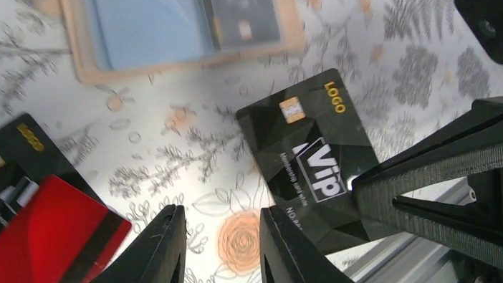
Input: What's your best estimate of how long the black credit card marked LOGO at pixel (321, 172) is?
Output: 1.1 inches
Input: Quick check: the black credit card marked LOGO at pixel (321, 172) wider than 1.4 inches? Write 1 for yes and 0 for no.
Output: 0
Input: Say how far the black VIP credit card at pixel (304, 132) is from the red card at pixel (55, 246).
Output: 5.5 inches
